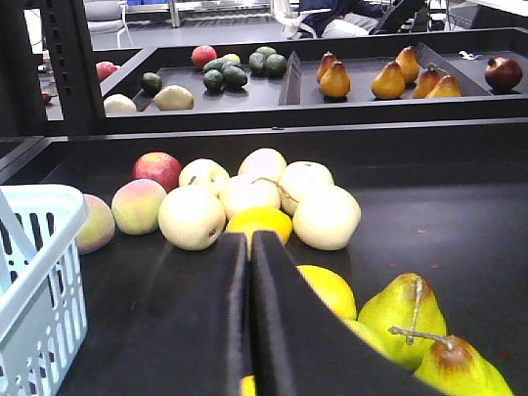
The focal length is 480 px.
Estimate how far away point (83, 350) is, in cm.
48.0
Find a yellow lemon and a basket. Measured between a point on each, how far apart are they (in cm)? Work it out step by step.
Yellow lemon: at (259, 221), depth ≈ 57.9 cm
Basket: at (3, 288), depth ≈ 32.5 cm
Offset in the image plane ≈ 17.7 cm
Depth offset = 57.9 - 32.5 = 25.4 cm
Total distance = √(offset in the image plane² + depth offset²) = √(17.7² + 25.4²) = 31.0 cm
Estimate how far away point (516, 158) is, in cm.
80.4
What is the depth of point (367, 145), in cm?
81.5
